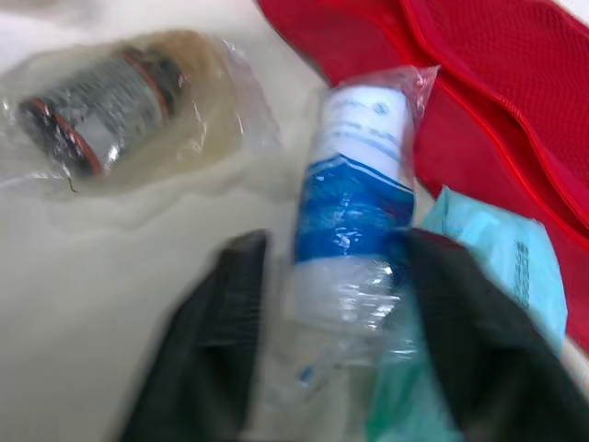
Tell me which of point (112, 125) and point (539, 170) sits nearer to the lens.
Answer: Point (112, 125), by the look of it.
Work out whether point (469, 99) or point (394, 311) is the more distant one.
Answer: Point (469, 99) lies farther out.
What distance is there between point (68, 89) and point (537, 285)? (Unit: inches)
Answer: They're about 5.7 inches apart.
